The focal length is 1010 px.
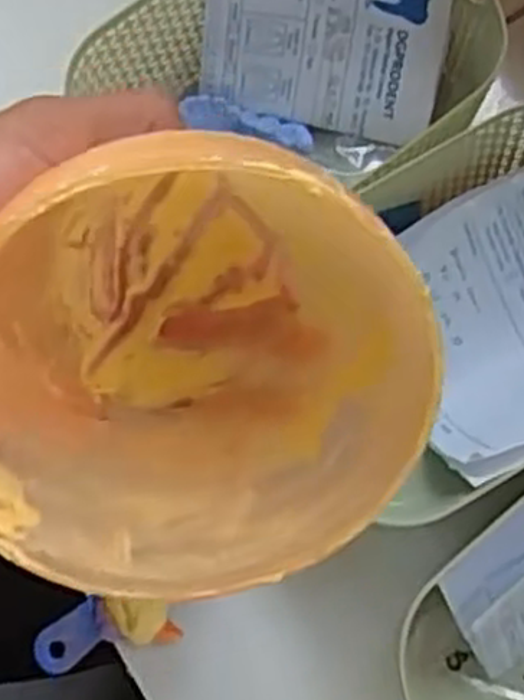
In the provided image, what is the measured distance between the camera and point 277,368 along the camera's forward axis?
303 millimetres

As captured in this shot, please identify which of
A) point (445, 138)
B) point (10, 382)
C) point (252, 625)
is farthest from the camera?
point (252, 625)

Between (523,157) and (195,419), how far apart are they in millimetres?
197

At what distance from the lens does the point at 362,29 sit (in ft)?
1.42

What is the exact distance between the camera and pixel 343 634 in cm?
41.9

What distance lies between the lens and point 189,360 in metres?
0.31

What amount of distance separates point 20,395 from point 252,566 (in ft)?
0.26

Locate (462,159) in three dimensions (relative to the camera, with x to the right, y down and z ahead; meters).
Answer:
(0.081, -0.077, 0.398)

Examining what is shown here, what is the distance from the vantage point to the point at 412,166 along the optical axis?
1.266 feet

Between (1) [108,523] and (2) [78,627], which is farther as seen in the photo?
(2) [78,627]

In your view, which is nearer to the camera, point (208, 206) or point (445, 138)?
point (208, 206)

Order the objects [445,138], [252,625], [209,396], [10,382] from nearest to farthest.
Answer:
[10,382] < [209,396] < [445,138] < [252,625]

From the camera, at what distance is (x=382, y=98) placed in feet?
1.45

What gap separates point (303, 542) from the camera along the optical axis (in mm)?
266

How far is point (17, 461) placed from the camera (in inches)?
10.85

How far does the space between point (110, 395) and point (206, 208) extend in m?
0.06

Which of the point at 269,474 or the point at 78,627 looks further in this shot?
the point at 78,627

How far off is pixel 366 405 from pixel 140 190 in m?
0.09

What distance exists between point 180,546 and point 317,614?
0.16m

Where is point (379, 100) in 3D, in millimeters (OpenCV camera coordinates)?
(53, -112, 443)

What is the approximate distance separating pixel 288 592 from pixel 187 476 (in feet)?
0.48

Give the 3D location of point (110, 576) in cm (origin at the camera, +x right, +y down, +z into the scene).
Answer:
(-3.9, 5.8, 27.0)

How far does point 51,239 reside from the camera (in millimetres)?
277
